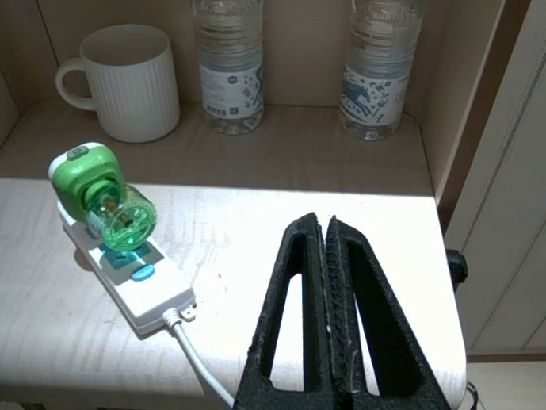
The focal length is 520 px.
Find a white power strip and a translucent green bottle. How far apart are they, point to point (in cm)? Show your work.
White power strip: pixel (148, 286), depth ~ 42.7 cm
Translucent green bottle: pixel (99, 199), depth ~ 40.7 cm
Gap across the image ~ 7.8 cm
Depth gap = 42.7 - 40.7 = 2.0 cm
Distance = sqrt(gap across the image**2 + depth gap**2) = sqrt(7.8**2 + 2.0**2) = 8.1 cm
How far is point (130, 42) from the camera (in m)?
0.576
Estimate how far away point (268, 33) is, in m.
0.570
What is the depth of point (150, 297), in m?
0.422
